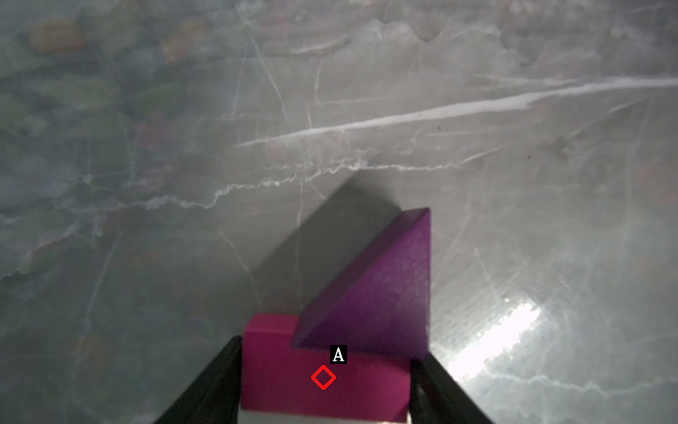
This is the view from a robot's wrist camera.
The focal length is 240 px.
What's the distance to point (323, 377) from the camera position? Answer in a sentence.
Point (323, 377) sits about 0.079 m away.
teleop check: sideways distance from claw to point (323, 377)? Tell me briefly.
Should be 0.003 m to the left.
